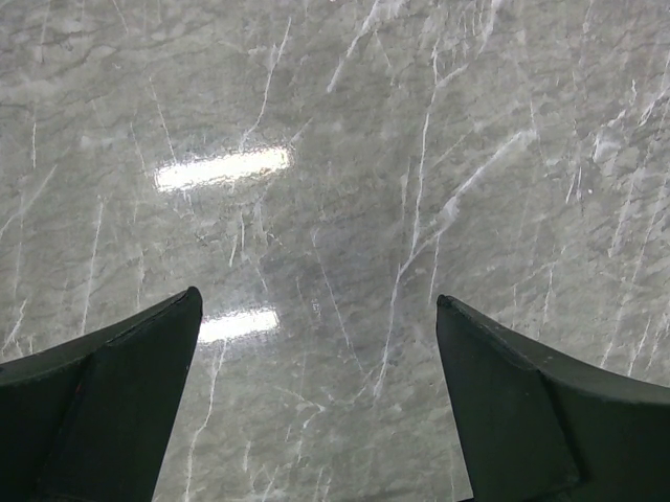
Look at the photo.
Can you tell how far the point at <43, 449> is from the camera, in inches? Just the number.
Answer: 2.8
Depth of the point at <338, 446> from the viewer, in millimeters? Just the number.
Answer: 345
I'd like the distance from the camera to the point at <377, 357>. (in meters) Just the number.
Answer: 0.337
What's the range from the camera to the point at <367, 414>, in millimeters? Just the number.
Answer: 343
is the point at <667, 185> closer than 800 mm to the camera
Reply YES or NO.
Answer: YES.
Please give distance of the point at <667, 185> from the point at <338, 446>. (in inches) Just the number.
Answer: 14.0
